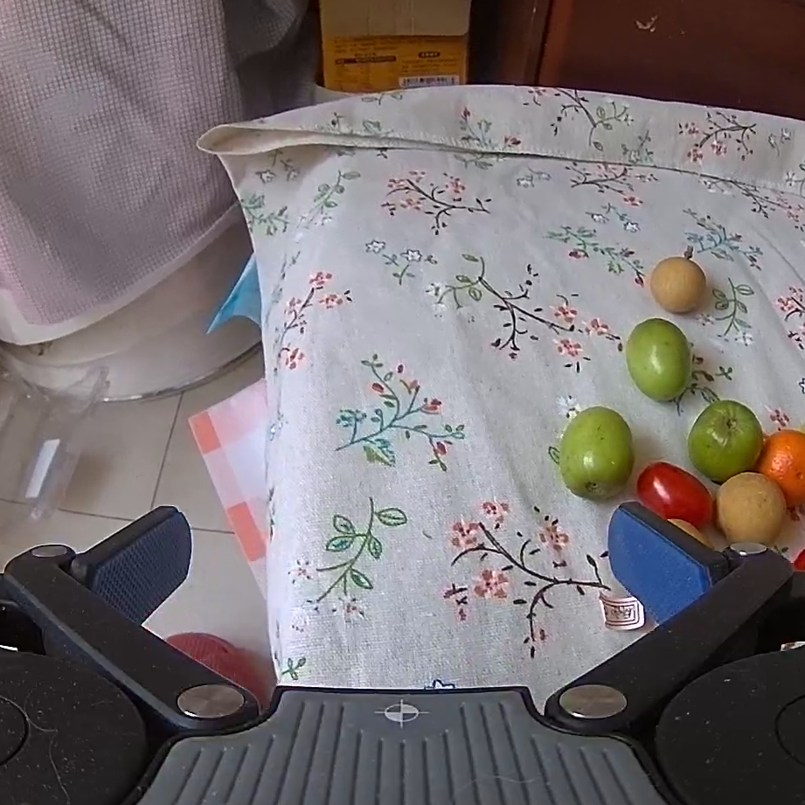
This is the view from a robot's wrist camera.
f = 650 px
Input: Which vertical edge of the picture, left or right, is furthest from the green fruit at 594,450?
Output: left
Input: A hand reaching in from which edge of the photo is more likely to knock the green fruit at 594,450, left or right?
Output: right
